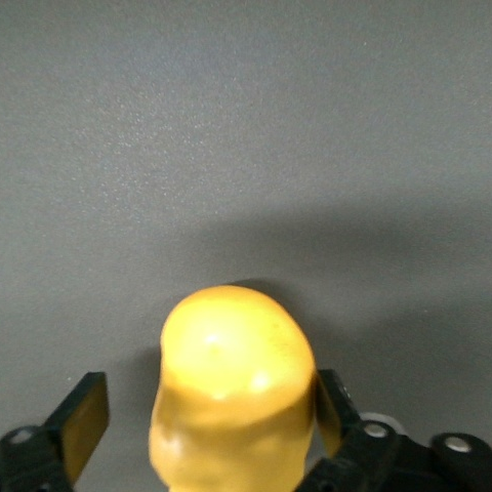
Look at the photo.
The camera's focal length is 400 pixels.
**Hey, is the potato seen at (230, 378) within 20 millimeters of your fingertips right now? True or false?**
false

